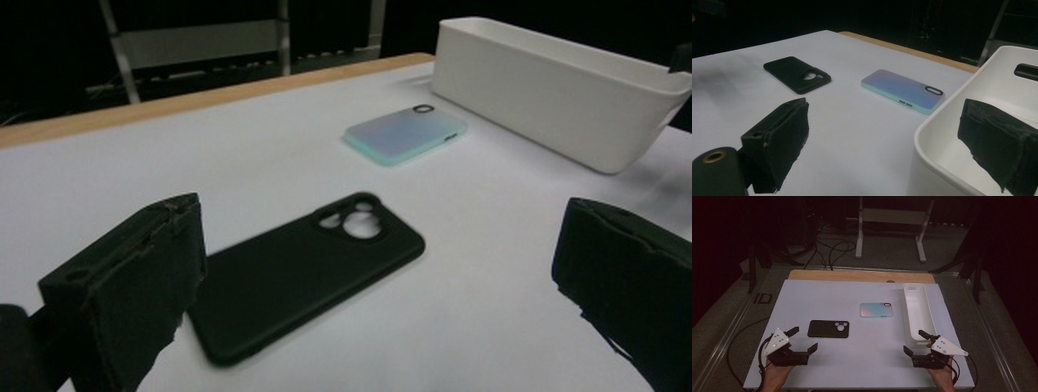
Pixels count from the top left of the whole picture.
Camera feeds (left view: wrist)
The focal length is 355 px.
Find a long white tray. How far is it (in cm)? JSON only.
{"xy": [563, 77], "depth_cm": 36.2}
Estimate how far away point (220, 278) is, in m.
0.22
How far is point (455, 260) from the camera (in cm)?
26.1
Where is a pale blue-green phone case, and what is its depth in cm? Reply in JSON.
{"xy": [405, 136], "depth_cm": 38.4}
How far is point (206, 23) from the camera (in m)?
1.60
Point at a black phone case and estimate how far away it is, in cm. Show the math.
Pixel: (297, 270)
Edge pixels: (194, 327), (391, 211)
Apparent span = √((391 − 194)² + (327 − 211)²) = 229 px
True span ≈ 15.9 cm
Distance = focal length × true span ÷ apparent span = 355 × 15.9 ÷ 229 = 24.6 cm
